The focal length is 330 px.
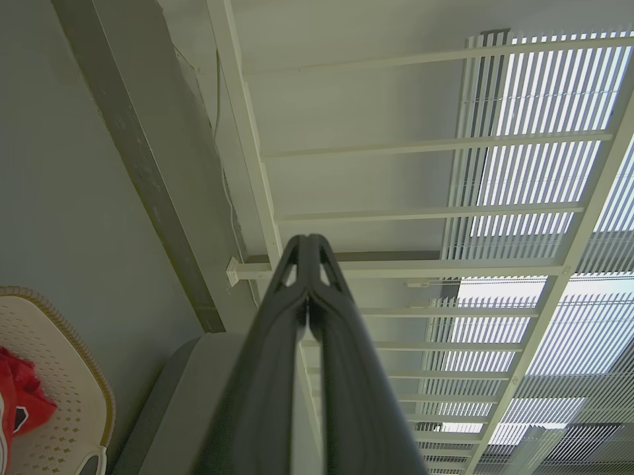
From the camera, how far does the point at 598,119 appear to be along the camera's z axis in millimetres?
825

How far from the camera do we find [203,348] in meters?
0.715

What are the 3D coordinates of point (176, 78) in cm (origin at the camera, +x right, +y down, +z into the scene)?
(-33.1, -37.4, 71.3)

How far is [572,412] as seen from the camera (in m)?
1.571

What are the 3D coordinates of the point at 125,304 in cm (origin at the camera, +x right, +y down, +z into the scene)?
(-39.5, 13.9, 63.4)

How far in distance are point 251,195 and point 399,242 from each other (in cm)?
53.0

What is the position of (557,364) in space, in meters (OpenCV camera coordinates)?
(0.997, 0.529, 1.376)

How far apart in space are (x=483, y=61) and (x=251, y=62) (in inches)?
22.66

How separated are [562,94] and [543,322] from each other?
2.210 feet

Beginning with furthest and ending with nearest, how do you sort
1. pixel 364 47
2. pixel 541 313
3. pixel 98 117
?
pixel 541 313 > pixel 364 47 > pixel 98 117

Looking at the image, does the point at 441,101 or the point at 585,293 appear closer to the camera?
the point at 441,101

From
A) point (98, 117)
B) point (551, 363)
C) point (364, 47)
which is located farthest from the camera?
point (551, 363)

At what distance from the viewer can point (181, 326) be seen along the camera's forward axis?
0.845m

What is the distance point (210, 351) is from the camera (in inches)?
27.82

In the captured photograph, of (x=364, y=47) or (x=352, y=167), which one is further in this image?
(x=352, y=167)

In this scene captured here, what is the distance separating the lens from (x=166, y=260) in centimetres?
78.2

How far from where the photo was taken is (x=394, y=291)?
1.188 metres

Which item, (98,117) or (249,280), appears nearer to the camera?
(98,117)

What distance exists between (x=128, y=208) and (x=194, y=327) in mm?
417

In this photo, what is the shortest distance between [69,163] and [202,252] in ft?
1.248

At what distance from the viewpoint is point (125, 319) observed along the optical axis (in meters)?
0.634

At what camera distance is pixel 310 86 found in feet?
2.887

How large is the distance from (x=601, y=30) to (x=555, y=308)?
0.754m
